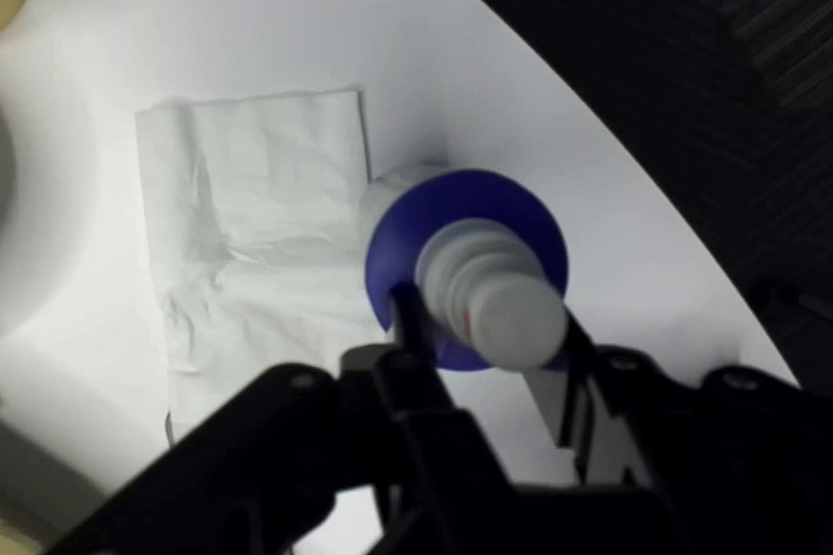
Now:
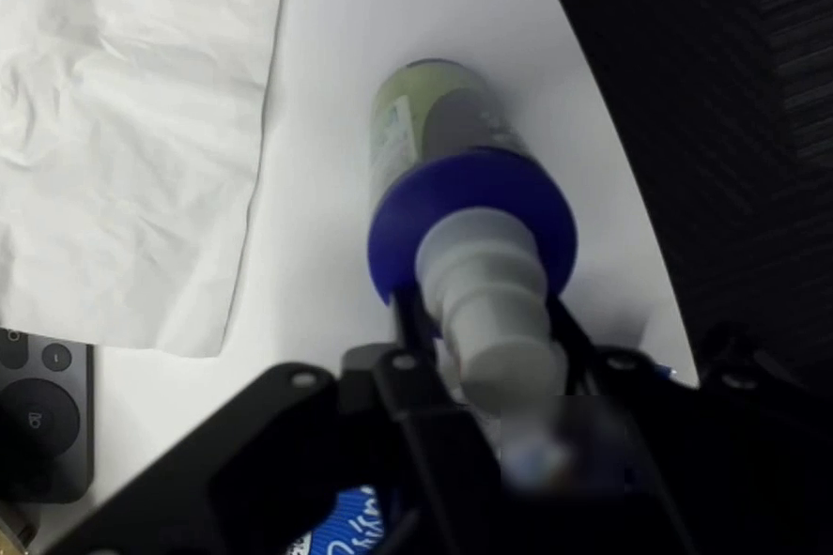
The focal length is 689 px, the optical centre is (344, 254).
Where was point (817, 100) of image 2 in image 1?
[782, 50]
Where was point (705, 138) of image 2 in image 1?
[691, 114]
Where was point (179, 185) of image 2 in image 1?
[324, 349]
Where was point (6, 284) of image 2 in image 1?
hidden
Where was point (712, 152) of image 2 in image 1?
[701, 125]
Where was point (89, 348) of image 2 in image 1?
hidden
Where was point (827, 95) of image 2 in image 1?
[790, 43]
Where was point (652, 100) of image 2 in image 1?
[632, 94]
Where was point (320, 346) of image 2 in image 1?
hidden
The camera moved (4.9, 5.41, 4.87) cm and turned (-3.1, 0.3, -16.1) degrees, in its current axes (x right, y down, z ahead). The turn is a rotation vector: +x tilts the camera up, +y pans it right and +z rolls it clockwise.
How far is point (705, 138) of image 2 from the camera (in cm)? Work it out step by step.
Match in image 1: (691, 114)
Lens distortion: small
With the camera's turn undone = (691, 114) rotated by (3.1, -0.3, 16.1) degrees = (720, 178)
Parallax in y = 178 − 138 = 40 px
Pixels from centre = 178 − 254 = -76 px
Depth = (focal length × move down − pixels from centre × move ahead) / parallax = (689 × 5.41 − (-76) × 4.87) / 40 = (3727.49 − (-370.12)) / 40 = 4097.61 / 40 = 102.4 cm
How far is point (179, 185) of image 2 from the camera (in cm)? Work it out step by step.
Match in image 1: (324, 349)
Lens distortion: small
With the camera's turn undone = (324, 349) rotated by (3.1, -0.3, 16.1) degrees = (300, 302)
Parallax in x = 300 − 179 = 121 px
Pixels from centre = 300 − 344 = -44 px
Depth = (focal length × move right − pixels from centre × move ahead) / parallax = (689 × 4.9 − (-44) × 4.87) / 121 = (3376.1 − (-214.28)) / 121 = 3590.38 / 121 = 29.7 cm
